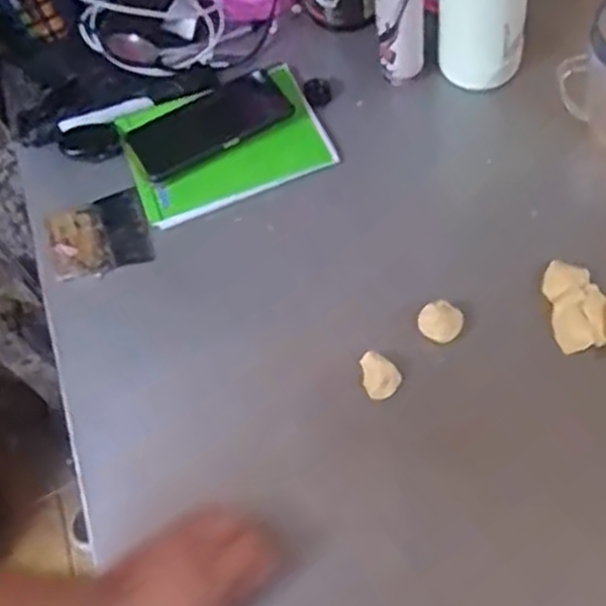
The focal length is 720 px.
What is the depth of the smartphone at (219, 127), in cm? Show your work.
Opposite edges: (139, 163), (280, 89)
Actual span across the line of sight ≈ 16.8 cm
Span in pixels = sqrt((280 - 139)^2 + (163 - 89)^2) = 159 px
Distance from the camera = focal length * actual span / span in pixels = 720 * 16.8 / 159 = 76.1 cm
